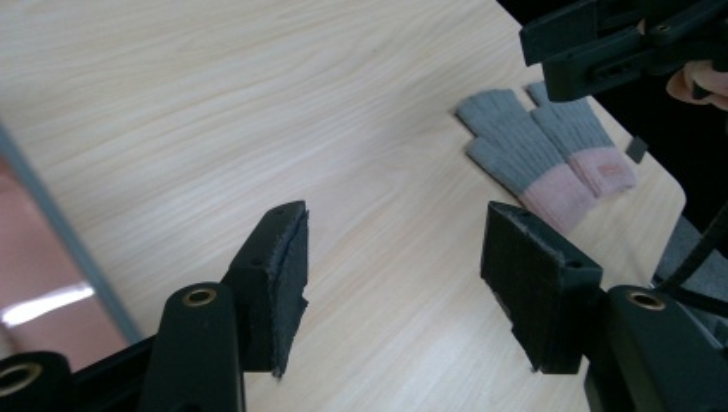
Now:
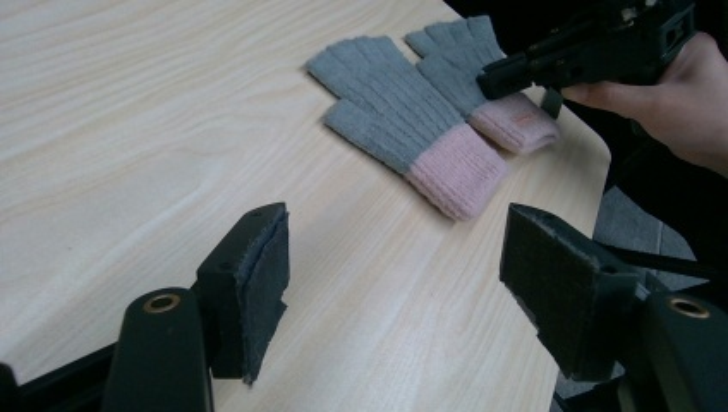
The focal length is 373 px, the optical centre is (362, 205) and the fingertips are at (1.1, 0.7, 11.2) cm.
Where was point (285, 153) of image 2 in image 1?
[441, 172]
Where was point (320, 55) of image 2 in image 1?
[465, 102]
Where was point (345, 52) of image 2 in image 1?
[482, 101]
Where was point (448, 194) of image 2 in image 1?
[550, 214]
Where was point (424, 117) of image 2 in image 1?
[536, 156]
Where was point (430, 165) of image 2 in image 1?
[538, 191]
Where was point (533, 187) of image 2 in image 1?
[610, 220]
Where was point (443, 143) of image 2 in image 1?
[548, 176]
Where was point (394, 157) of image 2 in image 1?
[512, 182]
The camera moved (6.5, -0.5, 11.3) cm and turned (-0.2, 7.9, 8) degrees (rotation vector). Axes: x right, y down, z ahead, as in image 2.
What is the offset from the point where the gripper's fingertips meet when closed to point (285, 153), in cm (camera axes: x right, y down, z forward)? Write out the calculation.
In image 1: (441, 172)
Lens distortion: small
Corrected for the turn = (441, 172) rotated by (0.2, -7.9, -8) degrees = (383, 164)
Disparity in x = 383 - 285 = 98 px
Pixels from centre = 383 - 362 = 21 px
Depth = (focal length × move right - pixels from centre × move ahead) / disparity = (373 × 6.5 - 21 × 11.3) / 98 = (2424.5 - 237.3) / 98 = 2187.2 / 98 = 22.3 cm
Right of the camera = (x - centre x) × depth / focal length = (285 - 362) × 22.3 / 373 = -4.6 cm
Down from the camera = (y - centre y) × depth / focal length = (153 - 205) × 22.3 / 373 = -3.1 cm
From the fingertips = (right, down, depth) - fingertips = (-4.6, -3.1, 22.3) - (1.1, 0.7, 11.2) = (-5.7, -3.8, 11.1) cm
Between the fingers? no
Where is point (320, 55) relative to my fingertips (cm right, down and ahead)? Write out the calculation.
In image 1: (465, 102)
Lens distortion: small
Corrected for the turn = (465, 102) rotated by (0.2, -7.9, -8) degrees = (397, 94)
Disparity in x = 397 - 320 = 77 px
Pixels from centre = 397 - 362 = 35 px
Depth = (focal length × move right - pixels from centre × move ahead) / disparity = (373 × 6.5 - 35 × 11.3) / 77 = (2424.5 - 395.5) / 77 = 2029 / 77 = 26.4 cm
Right of the camera = (x - centre x) × depth / focal length = (320 - 362) × 26.4 / 373 = -3.0 cm
Down from the camera = (y - centre y) × depth / focal length = (55 - 205) × 26.4 / 373 = -10.6 cm
From the fingertips = (right, down, depth) - fingertips = (-3.0, -10.6, 26.4) - (1.1, 0.7, 11.2) = (-4.1, -11.3, 15.2) cm
Between the fingers? no
